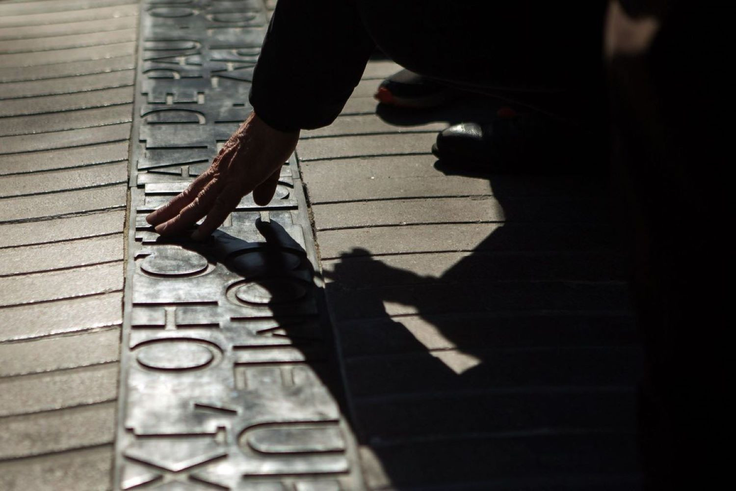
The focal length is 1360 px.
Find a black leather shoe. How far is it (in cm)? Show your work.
Location: (513, 146)
Edges: (433, 146), (592, 149)
Size in pixels = √((592 - 433)² + (149 - 146)²) = 159 px
Actual size ≈ 20.0 cm
Depth = focal length × actual size / size in pixels = 1360 × 20.0 / 159 = 171.1 cm
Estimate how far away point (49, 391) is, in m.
1.260
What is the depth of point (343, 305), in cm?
139.6
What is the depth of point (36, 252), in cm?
147.6
